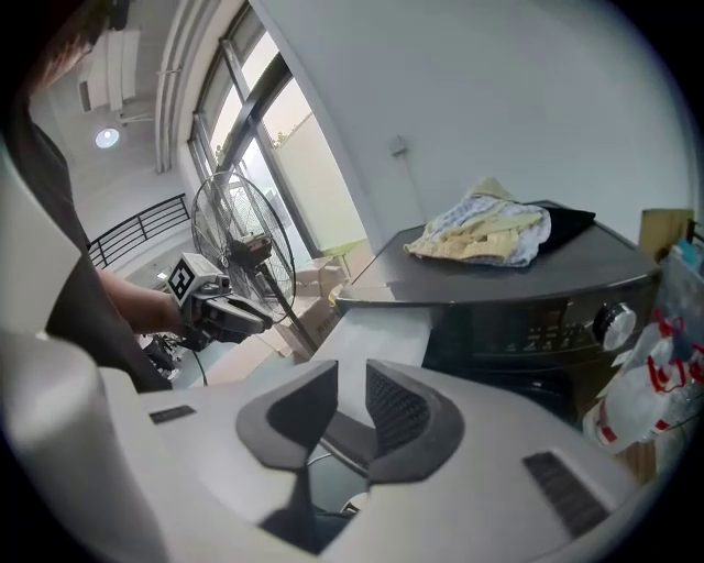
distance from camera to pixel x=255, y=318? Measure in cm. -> 23.8 cm or so.
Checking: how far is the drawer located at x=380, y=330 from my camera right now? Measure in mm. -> It's 275 mm away.
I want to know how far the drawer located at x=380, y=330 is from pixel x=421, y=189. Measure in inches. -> Estimated: 31.5 in.
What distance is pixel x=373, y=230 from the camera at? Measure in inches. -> Roughly 40.6 in from the viewpoint.
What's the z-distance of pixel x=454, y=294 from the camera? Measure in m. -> The camera is 0.209 m from pixel x=454, y=294.
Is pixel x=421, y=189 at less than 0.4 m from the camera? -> no
